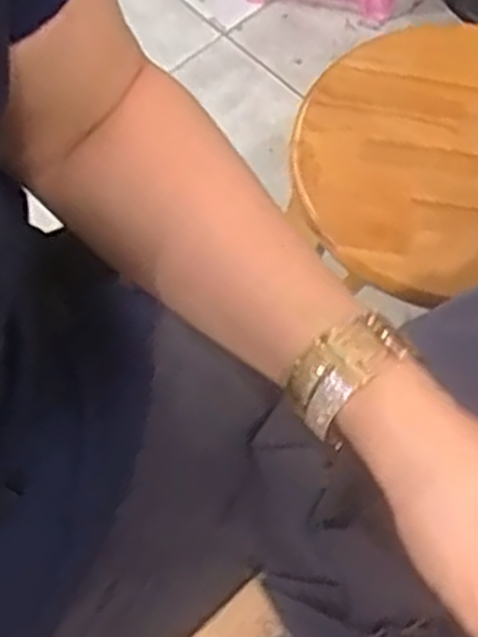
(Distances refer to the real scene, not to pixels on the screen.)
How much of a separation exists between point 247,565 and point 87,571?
2.93 inches

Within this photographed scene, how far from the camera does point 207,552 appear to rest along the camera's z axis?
1.467 ft

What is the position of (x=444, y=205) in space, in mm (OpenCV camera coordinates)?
(165, -91, 724)

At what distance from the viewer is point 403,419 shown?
0.317m

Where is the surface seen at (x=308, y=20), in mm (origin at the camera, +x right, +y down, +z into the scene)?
(120, -516, 1568)

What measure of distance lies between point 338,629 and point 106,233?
0.643ft

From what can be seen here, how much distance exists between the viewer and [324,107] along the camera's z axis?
76.4 cm

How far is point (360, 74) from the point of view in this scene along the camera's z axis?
0.788 meters

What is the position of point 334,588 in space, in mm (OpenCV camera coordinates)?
(42, 117, 402)

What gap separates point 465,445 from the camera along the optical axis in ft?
1.026

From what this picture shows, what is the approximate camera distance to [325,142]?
743mm

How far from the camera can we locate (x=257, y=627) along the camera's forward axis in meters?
0.435

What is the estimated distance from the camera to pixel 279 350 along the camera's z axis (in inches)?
13.74

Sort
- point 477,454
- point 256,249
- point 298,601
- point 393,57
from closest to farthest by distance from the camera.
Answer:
point 477,454 < point 256,249 < point 298,601 < point 393,57

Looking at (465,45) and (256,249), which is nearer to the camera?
(256,249)

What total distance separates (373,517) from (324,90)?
463mm

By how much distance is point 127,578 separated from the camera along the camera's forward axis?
0.441 meters

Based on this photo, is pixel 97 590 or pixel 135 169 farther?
pixel 97 590

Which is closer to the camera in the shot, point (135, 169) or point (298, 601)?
point (135, 169)

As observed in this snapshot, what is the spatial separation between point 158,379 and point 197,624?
117 millimetres

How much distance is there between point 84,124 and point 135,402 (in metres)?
0.142

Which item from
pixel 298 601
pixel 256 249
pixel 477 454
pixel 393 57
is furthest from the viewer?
pixel 393 57

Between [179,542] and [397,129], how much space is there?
0.433m
